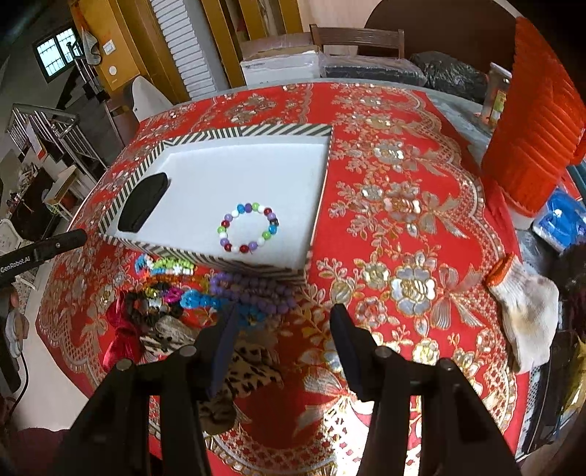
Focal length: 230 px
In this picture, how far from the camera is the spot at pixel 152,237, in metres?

0.274 m

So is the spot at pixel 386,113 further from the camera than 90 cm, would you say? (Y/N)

N

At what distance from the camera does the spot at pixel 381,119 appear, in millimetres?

334 mm

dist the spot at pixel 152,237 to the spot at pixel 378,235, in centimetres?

28.5 cm

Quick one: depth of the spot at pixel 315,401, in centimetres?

15.2 cm

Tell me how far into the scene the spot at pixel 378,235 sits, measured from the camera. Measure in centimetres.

21.9 cm

